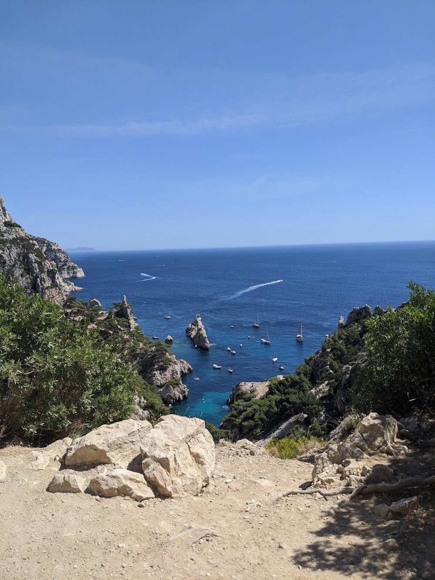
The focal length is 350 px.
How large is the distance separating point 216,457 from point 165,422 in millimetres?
2726

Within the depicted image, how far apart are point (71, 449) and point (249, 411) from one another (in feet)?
95.2

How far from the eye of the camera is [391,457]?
8195 mm

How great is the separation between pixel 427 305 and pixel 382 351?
1968mm

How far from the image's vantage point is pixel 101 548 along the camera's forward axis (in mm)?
5883

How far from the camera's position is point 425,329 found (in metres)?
9.50

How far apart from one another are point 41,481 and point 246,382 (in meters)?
50.0

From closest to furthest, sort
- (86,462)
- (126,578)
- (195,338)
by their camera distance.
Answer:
(126,578)
(86,462)
(195,338)

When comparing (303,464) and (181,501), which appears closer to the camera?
(181,501)

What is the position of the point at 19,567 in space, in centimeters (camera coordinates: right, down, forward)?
(-309, 432, 545)

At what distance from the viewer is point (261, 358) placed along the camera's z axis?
67438mm

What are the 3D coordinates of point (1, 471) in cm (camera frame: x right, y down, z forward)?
(-495, 416, 800)

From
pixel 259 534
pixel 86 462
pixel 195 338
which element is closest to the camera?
pixel 259 534

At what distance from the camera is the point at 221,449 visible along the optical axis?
455 inches

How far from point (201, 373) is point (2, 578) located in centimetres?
5783

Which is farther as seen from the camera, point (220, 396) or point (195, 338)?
point (195, 338)

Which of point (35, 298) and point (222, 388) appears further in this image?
point (222, 388)

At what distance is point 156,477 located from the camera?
739cm

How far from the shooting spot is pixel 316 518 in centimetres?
668

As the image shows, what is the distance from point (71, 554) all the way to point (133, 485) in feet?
5.68

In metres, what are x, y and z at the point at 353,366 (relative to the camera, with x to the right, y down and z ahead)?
(10.95, 6.17, 28.14)

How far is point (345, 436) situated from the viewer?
391 inches

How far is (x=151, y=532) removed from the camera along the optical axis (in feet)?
20.6
